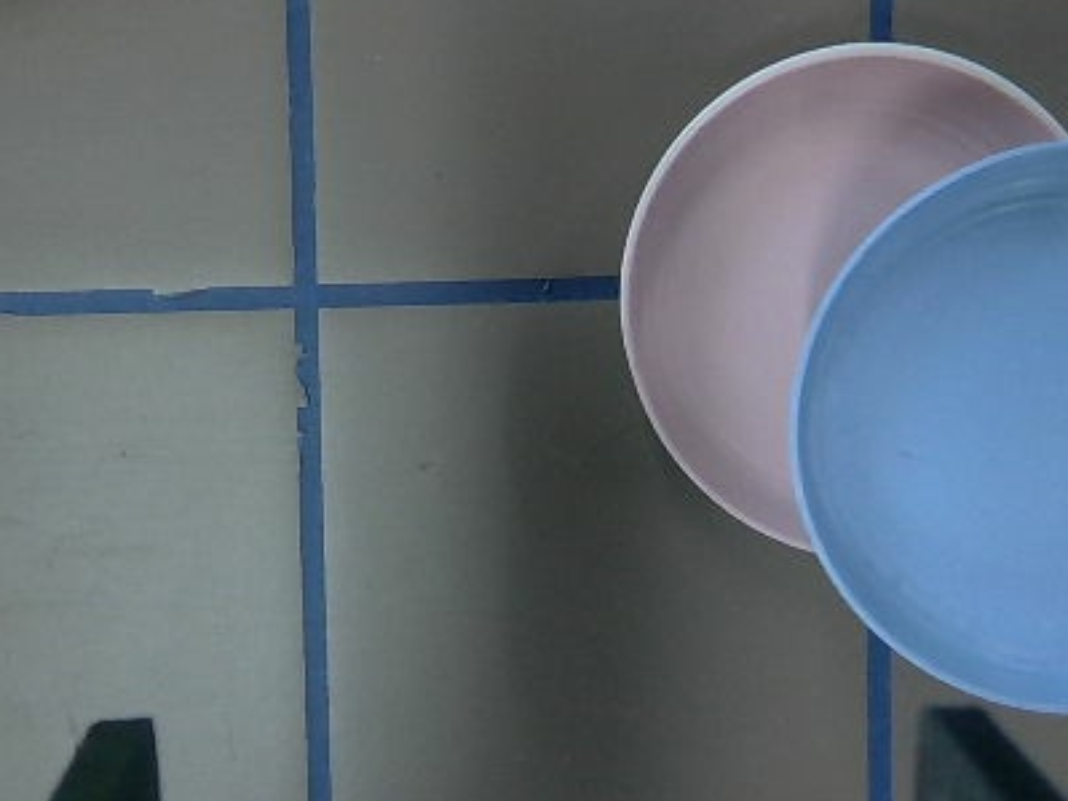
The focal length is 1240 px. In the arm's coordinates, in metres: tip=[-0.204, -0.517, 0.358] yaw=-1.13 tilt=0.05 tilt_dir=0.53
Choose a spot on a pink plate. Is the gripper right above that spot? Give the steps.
Pink plate: at (815, 148)
Going straight down, the gripper lands at: (467, 382)
Offset right in the picture ~ 0.145 m
Offset up in the picture ~ 0.096 m
Picture right, in the arm's axes = (cos(yaw), sin(yaw)) = (cos(-1.13), sin(-1.13)) = (0.427, -0.904)
Picture up, in the arm's axes = (-sin(yaw), cos(yaw)) = (0.904, 0.427)
Move = offset right * picture right + offset up * picture up = 0.145 * (0.427, -0.904) + 0.096 * (0.904, 0.427) = (0.149, -0.090) m
New position = tip + move = (-0.204, -0.517) + (0.149, -0.090) = (-0.055, -0.607) m
Length of the move = sqrt(0.149**2 + (-0.090)**2) = 0.174 m
Lined up (within 0.02 m)? 0.174 >= 0.02, so no
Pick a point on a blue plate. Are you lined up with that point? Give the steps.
Blue plate: at (1042, 384)
Going straight down, the gripper lands at: (467, 382)
Offset right in the picture ~ 0.216 m
Offset up in the picture ~ 0.004 m
Picture right, in the arm's axes = (cos(yaw), sin(yaw)) = (cos(-1.13), sin(-1.13)) = (0.427, -0.904)
Picture up, in the arm's axes = (-sin(yaw), cos(yaw)) = (0.904, 0.427)
Move = offset right * picture right + offset up * picture up = 0.216 * (0.427, -0.904) + 0.004 * (0.904, 0.427) = (0.096, -0.194) m
New position = tip + move = (-0.204, -0.517) + (0.096, -0.194) = (-0.108, -0.711) m
Length of the move = sqrt(0.096**2 + (-0.194)**2) = 0.216 m
Lined up (within 0.02 m)? 0.216 >= 0.02, so no
